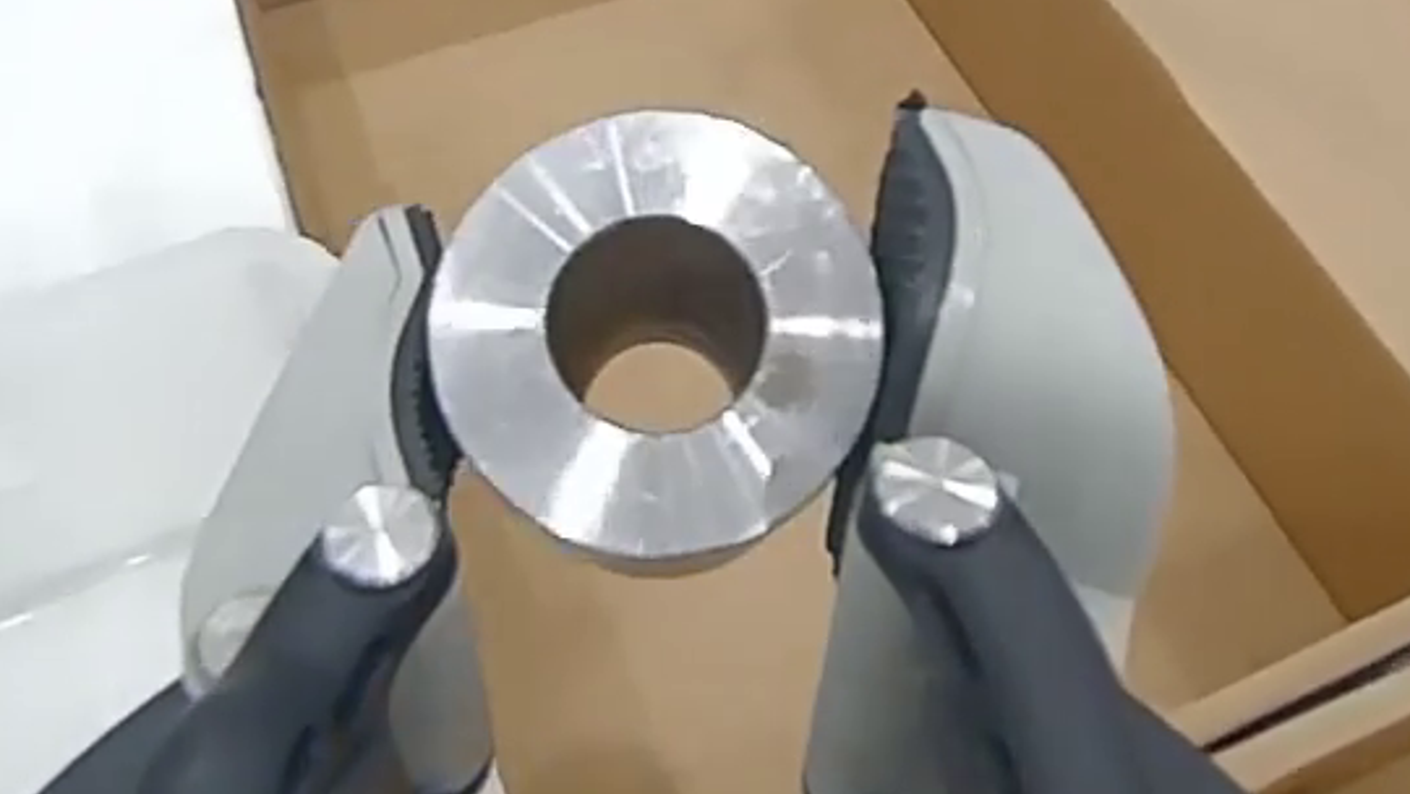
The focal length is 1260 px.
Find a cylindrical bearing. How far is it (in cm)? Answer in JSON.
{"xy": [622, 194], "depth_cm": 11.7}
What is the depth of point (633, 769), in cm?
27.8
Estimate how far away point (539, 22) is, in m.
0.41
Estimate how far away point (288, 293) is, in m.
0.25
